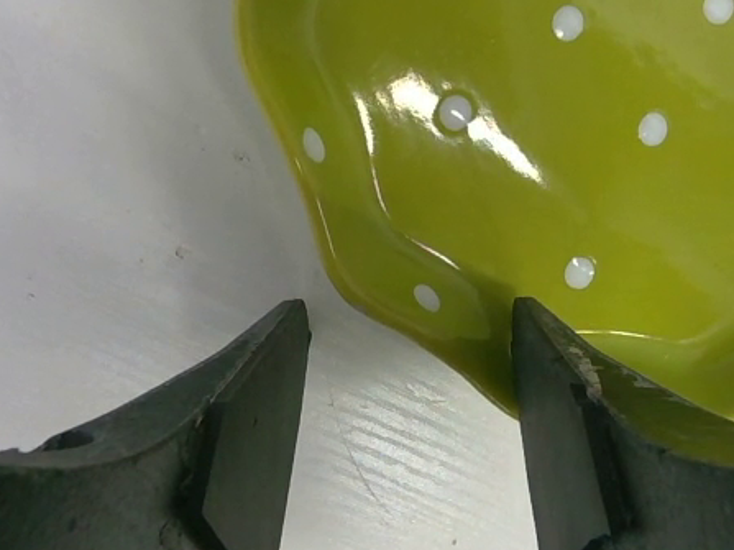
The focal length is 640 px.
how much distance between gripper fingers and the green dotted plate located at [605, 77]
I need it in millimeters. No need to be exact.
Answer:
roughly 69 millimeters
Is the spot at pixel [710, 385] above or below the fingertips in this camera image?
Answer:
below
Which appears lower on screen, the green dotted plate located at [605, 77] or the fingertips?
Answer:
the fingertips
